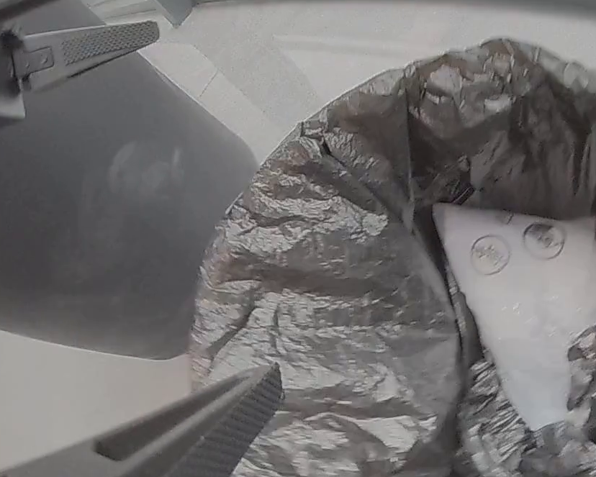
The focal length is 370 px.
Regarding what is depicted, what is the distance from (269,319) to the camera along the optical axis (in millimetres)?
176

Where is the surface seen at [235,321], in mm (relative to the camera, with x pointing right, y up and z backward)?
(-29, -36, -175)

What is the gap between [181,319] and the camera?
41.5cm

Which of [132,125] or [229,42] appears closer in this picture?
[132,125]

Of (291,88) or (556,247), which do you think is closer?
(556,247)

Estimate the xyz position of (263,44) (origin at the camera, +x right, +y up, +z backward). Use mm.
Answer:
(-86, 368, -697)

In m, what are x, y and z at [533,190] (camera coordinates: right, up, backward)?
(0.111, 0.021, -0.154)

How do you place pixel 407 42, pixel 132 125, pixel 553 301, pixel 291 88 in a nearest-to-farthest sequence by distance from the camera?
pixel 553 301
pixel 132 125
pixel 407 42
pixel 291 88

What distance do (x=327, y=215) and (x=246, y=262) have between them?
4.1 cm

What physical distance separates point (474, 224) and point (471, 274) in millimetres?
29

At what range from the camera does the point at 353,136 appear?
6.23 inches

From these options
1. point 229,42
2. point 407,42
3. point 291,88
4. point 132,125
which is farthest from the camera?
point 229,42

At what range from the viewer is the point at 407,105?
0.475 ft

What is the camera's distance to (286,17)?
0.69 m

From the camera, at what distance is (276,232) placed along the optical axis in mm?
173

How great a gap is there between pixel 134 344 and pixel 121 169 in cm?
18.7

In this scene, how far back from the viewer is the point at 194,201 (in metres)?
0.38

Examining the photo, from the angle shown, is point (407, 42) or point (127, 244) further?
point (407, 42)

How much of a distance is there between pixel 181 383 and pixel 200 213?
0.27 metres

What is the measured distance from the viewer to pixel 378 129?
15.4 cm

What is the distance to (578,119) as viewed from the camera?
0.11m

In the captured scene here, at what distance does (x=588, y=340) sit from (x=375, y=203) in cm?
13.0

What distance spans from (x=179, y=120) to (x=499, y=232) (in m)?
0.33
